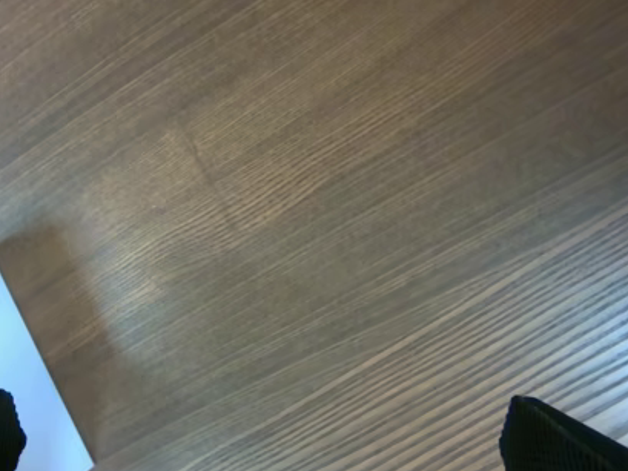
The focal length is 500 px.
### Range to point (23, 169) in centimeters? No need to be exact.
36 centimeters

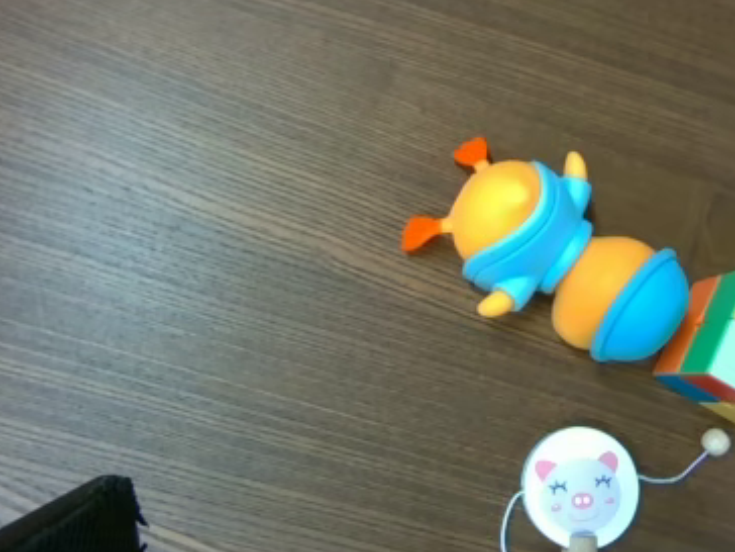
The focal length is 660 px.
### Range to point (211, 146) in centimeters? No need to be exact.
30 centimeters

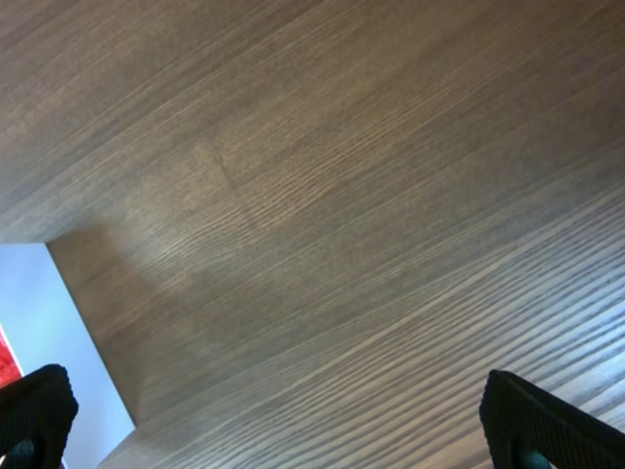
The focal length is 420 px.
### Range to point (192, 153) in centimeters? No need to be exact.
36 centimeters

